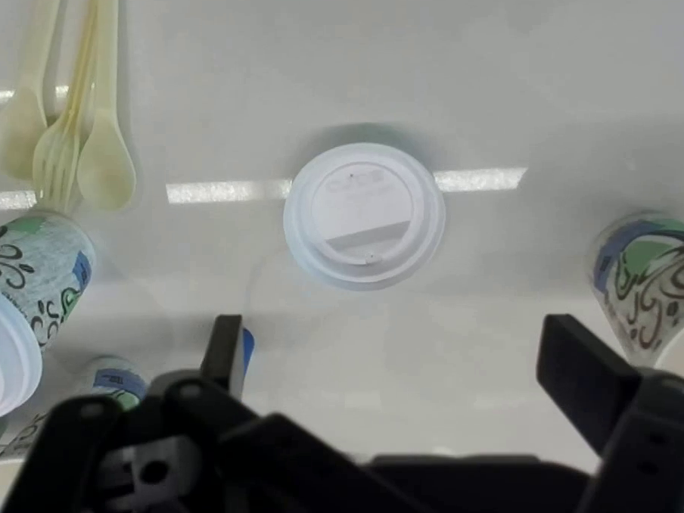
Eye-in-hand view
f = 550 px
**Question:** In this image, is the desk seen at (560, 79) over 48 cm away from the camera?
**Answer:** No

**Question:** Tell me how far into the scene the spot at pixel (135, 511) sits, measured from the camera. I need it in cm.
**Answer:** 10.7 cm

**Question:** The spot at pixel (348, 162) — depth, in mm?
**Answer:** 327 mm

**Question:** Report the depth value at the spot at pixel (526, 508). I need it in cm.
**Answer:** 8.8 cm

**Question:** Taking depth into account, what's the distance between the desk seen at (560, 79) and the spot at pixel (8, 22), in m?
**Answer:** 0.303 m

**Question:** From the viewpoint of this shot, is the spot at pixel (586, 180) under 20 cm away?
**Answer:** No

